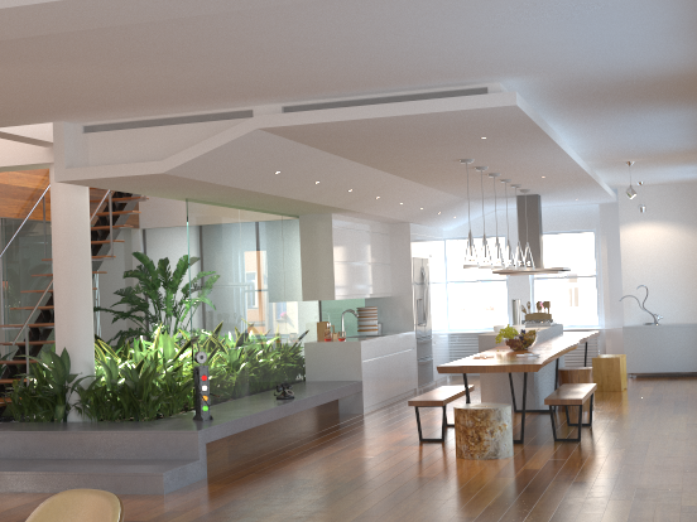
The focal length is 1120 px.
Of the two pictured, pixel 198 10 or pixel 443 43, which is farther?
pixel 443 43

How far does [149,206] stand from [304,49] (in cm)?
817

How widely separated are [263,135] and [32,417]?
3.48 m

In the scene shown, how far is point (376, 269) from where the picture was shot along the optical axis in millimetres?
14354

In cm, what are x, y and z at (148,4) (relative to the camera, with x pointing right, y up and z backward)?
(-85, 110, -477)

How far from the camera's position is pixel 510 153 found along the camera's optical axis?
387 inches

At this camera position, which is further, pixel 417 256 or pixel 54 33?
pixel 417 256

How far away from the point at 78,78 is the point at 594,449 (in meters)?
5.10

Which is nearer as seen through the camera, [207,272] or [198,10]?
[198,10]

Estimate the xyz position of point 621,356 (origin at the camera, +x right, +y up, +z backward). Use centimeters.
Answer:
(346, -121, -1420)

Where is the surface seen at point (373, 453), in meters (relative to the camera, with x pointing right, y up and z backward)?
(0.21, -1.62, -9.43)

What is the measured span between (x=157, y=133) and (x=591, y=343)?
1026cm

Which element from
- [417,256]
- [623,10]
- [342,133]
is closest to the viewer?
[623,10]

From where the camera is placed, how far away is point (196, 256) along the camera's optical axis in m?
10.1

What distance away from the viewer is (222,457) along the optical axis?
9.51 metres

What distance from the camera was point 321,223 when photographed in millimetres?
12708

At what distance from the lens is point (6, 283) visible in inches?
452

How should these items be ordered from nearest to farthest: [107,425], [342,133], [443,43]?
[443,43] < [342,133] < [107,425]

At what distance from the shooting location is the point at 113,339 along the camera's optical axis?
496 inches

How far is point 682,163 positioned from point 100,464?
311 inches

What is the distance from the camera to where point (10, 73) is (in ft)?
21.1

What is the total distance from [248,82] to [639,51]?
93.8 inches

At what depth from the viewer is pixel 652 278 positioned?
631 inches
